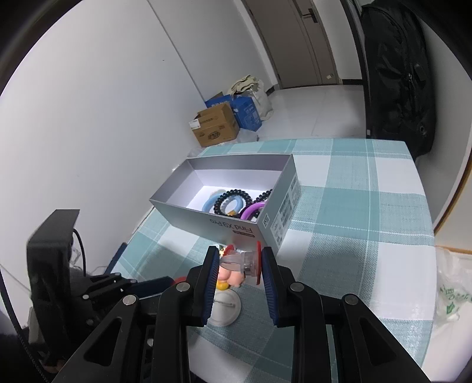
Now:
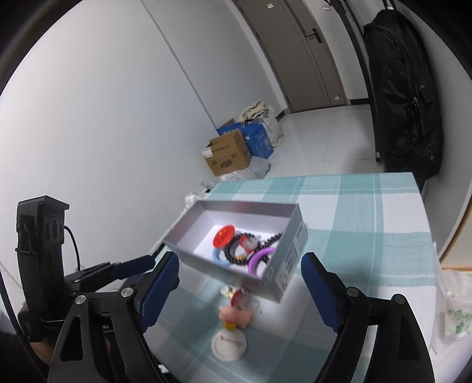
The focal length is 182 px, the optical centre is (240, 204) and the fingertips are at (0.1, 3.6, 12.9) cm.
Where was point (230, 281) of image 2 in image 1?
[221, 238]
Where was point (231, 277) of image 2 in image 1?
[222, 232]
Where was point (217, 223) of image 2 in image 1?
[206, 183]
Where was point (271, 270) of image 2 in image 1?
[267, 216]
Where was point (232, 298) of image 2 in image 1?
[223, 256]
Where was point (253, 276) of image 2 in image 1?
[248, 222]
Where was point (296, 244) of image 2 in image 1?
[290, 197]
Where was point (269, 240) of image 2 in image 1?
[260, 195]
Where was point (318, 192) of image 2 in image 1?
[310, 152]
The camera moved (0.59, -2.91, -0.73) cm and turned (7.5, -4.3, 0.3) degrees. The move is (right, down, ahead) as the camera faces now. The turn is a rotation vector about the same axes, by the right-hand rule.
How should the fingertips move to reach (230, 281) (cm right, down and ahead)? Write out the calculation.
In image 1: (221, 238)
Lens distortion: too large to triangulate
Depth ~ 20.0 cm
Right of the camera ~ -1.2 cm
Down from the camera ~ 9.1 cm
From the fingertips = (right, down, depth) - fingertips = (-1.2, 9.1, 20.0) - (0.1, 3.6, 12.9) = (-1.3, 5.5, 7.1) cm
Between the fingers? no
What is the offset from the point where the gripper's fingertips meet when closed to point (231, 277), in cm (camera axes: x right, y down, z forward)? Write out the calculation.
In image 1: (222, 232)
Lens distortion: too large to triangulate
Depth ~ 18.2 cm
Right of the camera ~ -1.0 cm
Down from the camera ~ 7.7 cm
From the fingertips = (right, down, depth) - fingertips = (-1.0, 7.7, 18.2) - (0.1, 3.6, 12.9) = (-1.1, 4.1, 5.3) cm
Between the fingers? no
